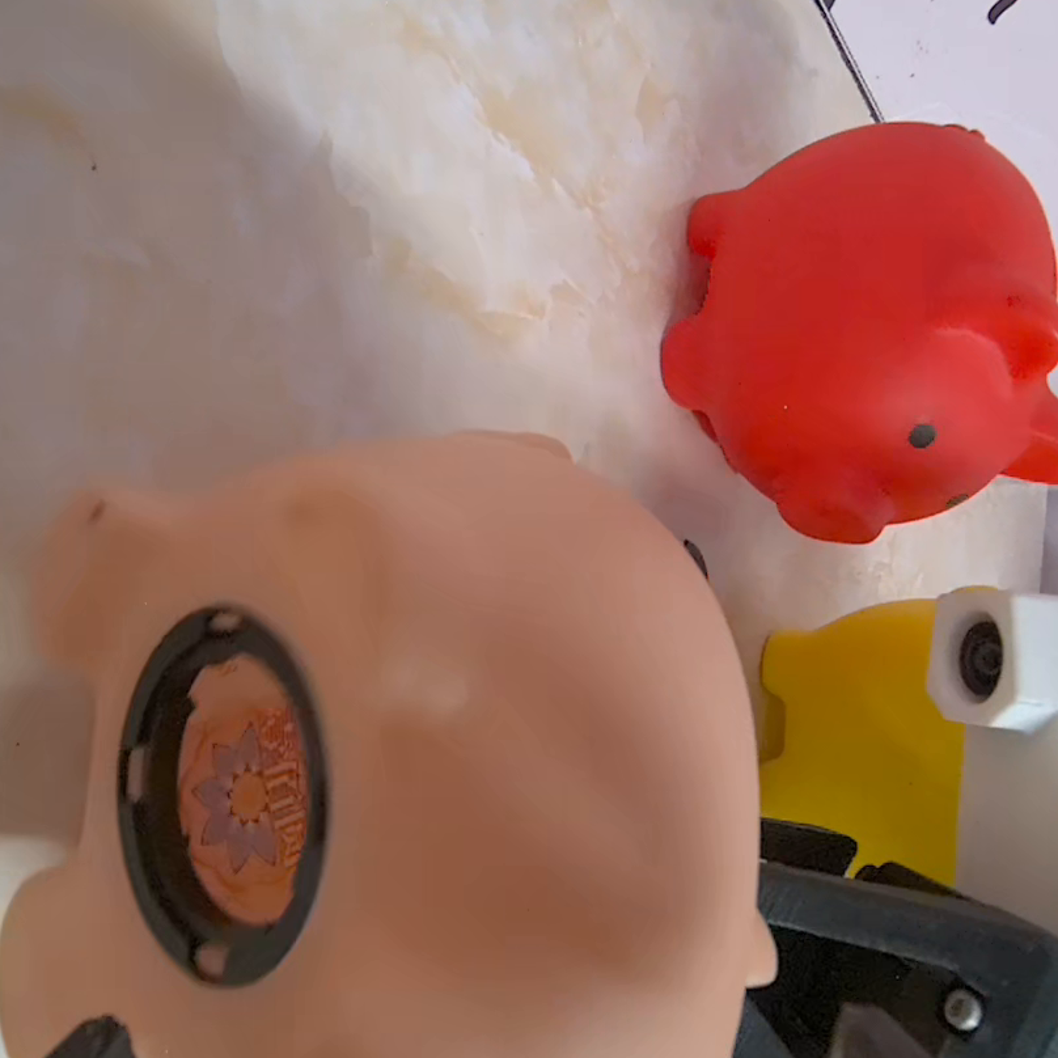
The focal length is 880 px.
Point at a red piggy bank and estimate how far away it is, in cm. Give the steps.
Pixel: (860, 360)
Endpoints: (812, 146), (914, 518)
Size in pixels = sqrt((914 - 812)**2 + (518 - 146)**2) = 386 px
True size ~ 10.9 cm
Distance = focal length * true size / size in pixels = 880 * 10.9 / 386 = 24.8 cm
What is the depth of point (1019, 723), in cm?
21.6
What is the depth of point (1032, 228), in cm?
24.6
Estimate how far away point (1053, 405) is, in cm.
25.4
